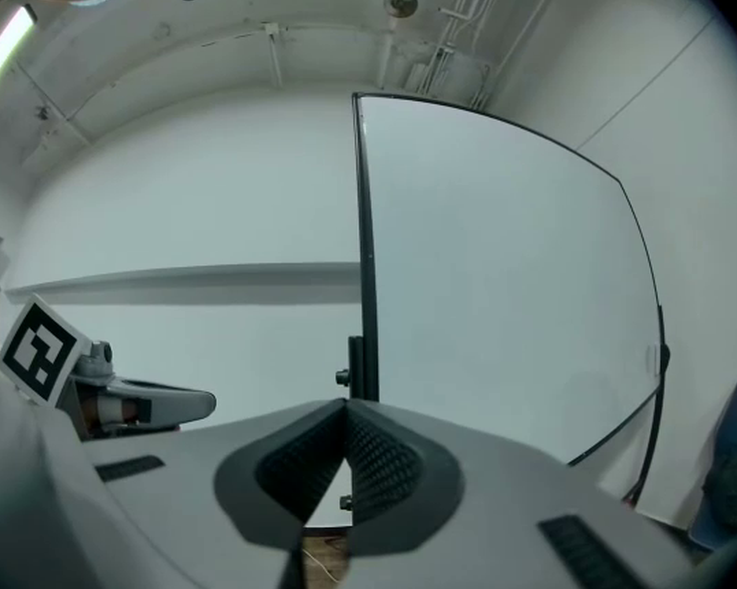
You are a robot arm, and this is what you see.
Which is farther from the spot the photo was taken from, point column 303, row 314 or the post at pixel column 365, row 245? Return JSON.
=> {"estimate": "point column 303, row 314"}
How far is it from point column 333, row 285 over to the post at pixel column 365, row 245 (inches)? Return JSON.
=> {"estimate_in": 28.7}
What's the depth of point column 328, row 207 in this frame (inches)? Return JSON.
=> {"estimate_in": 36.9}
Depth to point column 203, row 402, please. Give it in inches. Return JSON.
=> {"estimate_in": 5.6}
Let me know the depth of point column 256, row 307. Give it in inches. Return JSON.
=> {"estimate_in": 35.3}
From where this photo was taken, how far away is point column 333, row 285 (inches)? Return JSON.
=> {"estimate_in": 39.9}
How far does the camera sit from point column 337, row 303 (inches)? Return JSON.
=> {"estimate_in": 39.4}
